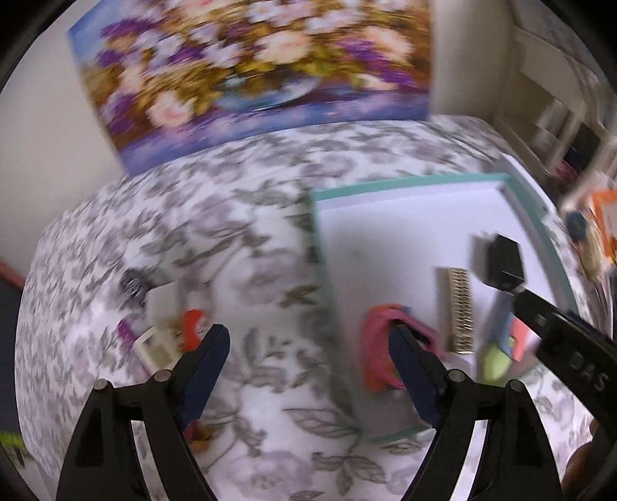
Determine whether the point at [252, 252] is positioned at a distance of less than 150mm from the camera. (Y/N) N.
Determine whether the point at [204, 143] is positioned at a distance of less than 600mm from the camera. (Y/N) Y.
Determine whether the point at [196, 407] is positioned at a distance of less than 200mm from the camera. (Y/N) Y.
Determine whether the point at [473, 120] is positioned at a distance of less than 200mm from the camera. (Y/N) N.
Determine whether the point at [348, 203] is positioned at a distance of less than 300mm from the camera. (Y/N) Y.
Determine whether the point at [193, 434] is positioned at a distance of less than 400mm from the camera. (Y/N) Y.
